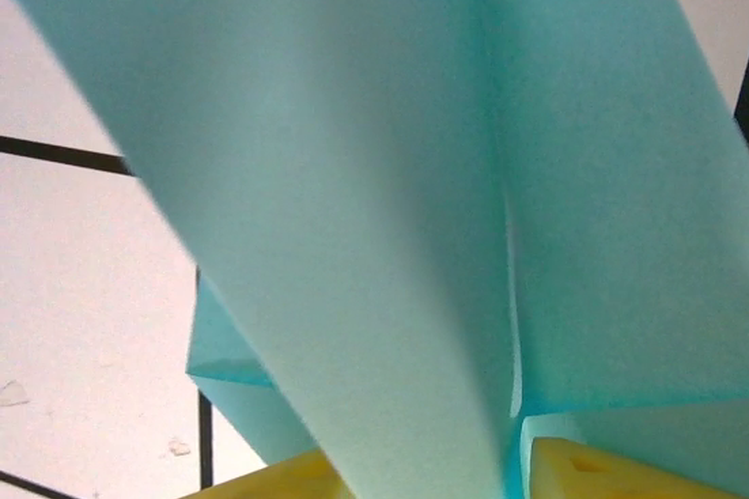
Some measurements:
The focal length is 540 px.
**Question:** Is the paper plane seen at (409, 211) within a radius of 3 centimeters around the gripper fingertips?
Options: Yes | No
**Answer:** No

